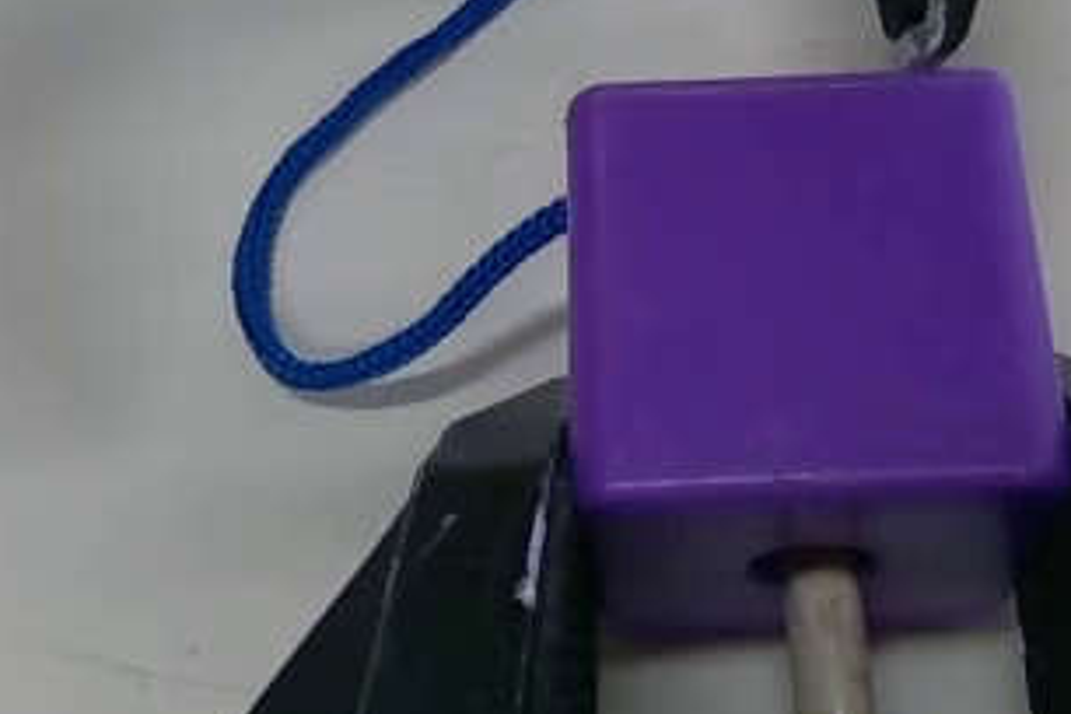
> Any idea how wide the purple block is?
2.8 centimetres
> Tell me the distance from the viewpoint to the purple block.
7.9 centimetres
